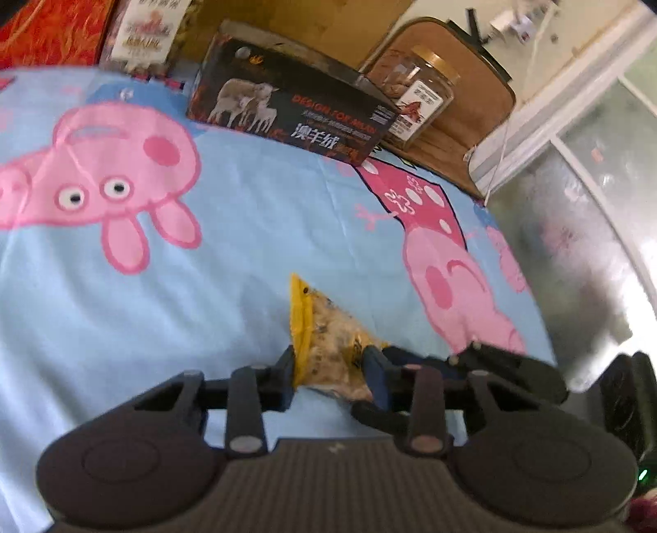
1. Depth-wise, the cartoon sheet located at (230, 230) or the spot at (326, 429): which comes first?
the spot at (326, 429)
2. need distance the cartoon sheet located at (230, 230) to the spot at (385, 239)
roughly 14.5cm
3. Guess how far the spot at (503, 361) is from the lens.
roughly 18.2cm
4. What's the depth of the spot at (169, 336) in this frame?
roughly 12.8cm
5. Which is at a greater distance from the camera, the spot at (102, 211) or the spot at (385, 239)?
the spot at (385, 239)
